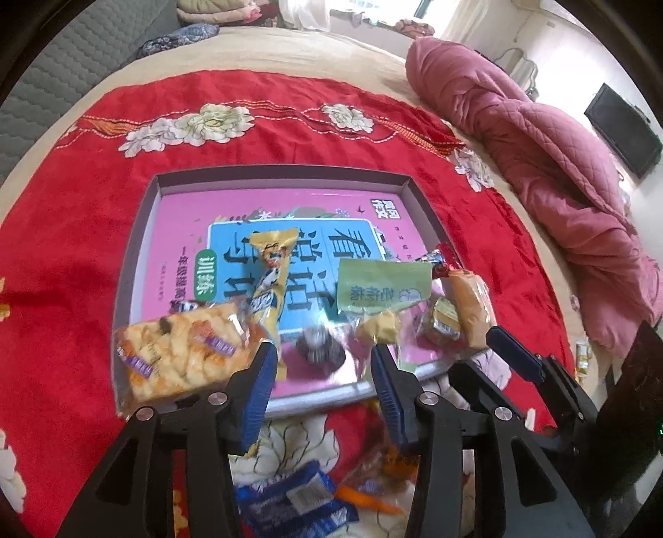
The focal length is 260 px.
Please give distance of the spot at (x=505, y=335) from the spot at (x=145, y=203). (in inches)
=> ~12.7 inches
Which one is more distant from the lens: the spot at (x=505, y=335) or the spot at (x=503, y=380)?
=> The spot at (x=503, y=380)
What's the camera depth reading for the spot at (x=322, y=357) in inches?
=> ~6.6 inches
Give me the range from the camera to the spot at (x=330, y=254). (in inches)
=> ~9.3 inches
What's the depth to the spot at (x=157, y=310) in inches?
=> ~6.7 inches
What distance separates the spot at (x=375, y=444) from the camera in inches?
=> ~6.5 inches
